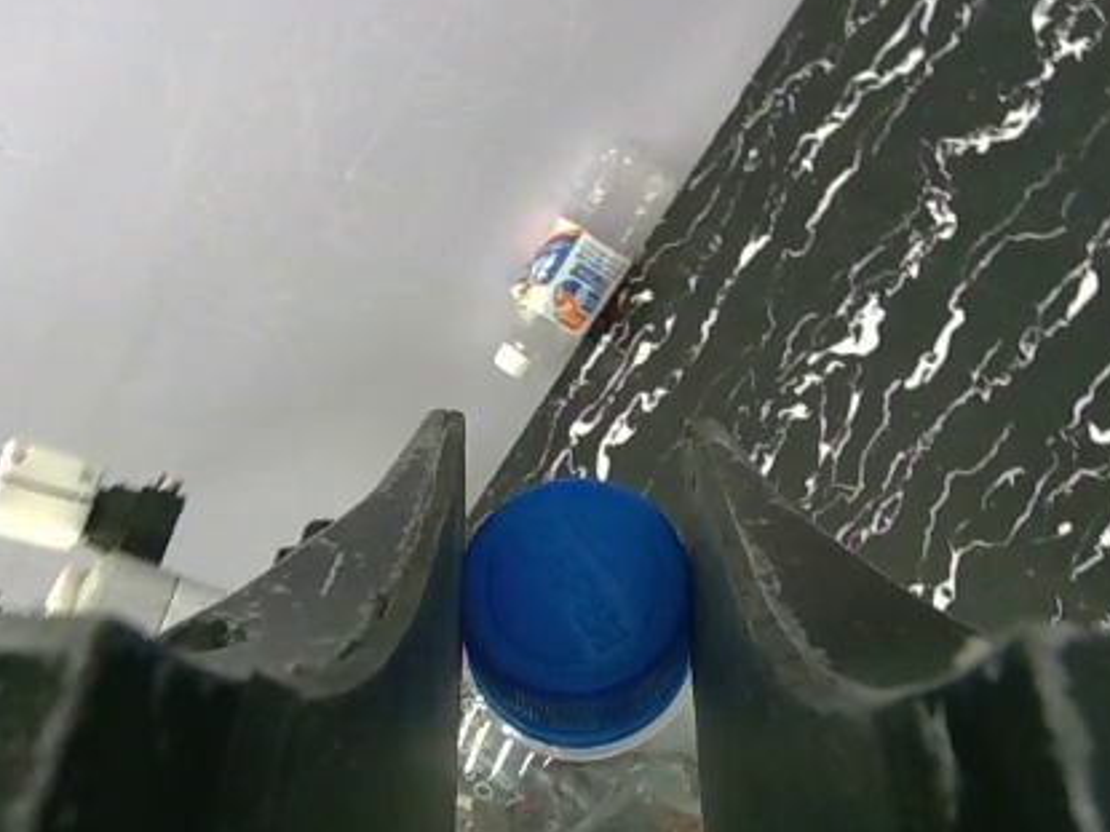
viewer distance to the blue cap: 4.8 inches
width (the blue cap): 1.0 inches
